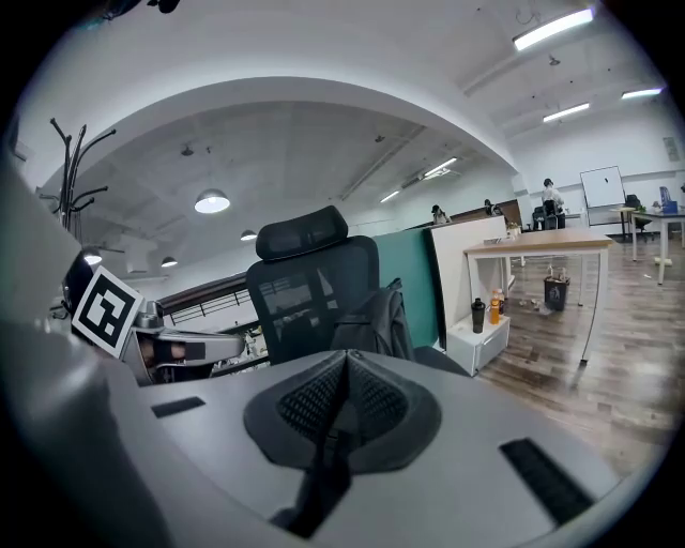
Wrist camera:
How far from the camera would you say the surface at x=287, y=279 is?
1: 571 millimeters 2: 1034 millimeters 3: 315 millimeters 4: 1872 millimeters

1

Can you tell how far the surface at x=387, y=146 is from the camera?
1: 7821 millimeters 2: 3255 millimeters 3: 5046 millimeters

2

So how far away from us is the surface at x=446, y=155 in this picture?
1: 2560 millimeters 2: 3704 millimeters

2

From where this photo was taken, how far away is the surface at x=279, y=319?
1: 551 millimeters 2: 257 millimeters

1

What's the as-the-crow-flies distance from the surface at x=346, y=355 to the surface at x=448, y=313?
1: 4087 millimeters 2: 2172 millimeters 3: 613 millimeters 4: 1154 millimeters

4

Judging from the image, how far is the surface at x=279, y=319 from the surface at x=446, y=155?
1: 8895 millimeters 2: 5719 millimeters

2

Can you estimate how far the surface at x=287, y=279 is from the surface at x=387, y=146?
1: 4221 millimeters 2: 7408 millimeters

1

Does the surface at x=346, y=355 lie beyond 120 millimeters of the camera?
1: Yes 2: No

2

